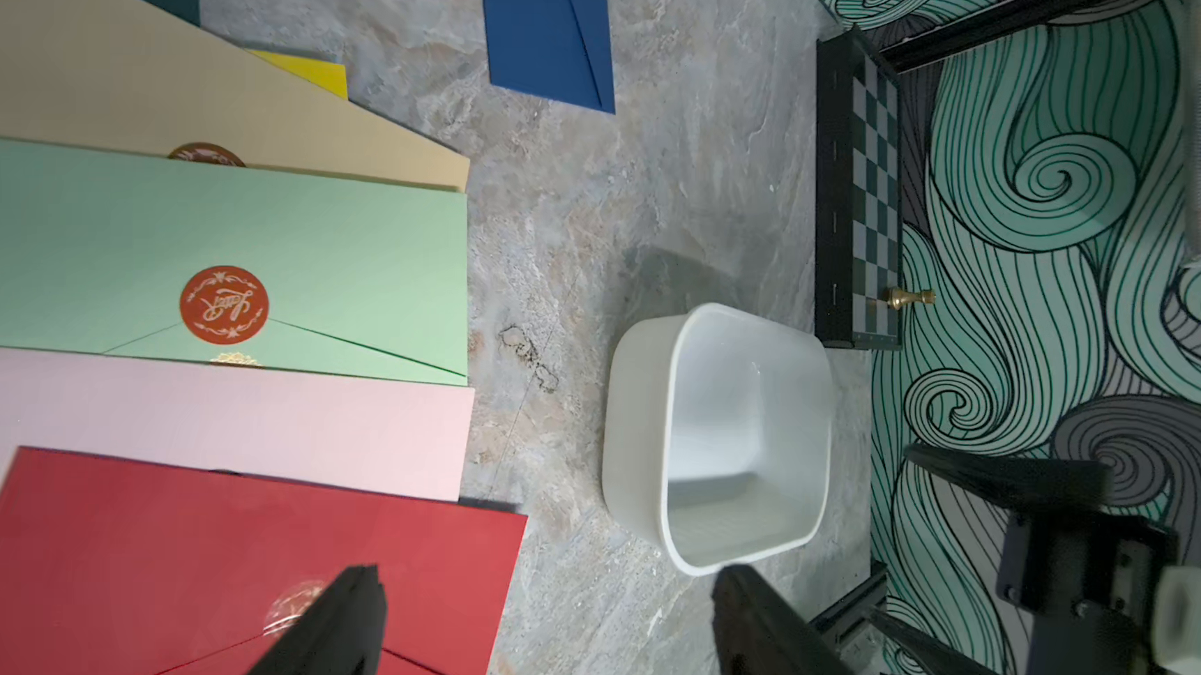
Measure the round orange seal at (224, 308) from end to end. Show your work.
Physical size ≈ 3.1 cm
Edge pixels: (224, 266), (224, 344)
Apparent size = 344 - 266 = 78 px
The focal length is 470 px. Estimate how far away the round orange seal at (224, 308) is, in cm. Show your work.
Depth = focal length · physical size / apparent size = 470 · 3.1 / 78 = 18.7 cm
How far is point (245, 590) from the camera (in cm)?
20.1
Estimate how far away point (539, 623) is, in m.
0.295
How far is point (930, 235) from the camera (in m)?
0.691
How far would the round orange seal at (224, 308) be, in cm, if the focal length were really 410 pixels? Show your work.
Depth = focal length · physical size / apparent size = 410 · 3.1 / 78 = 16.3 cm
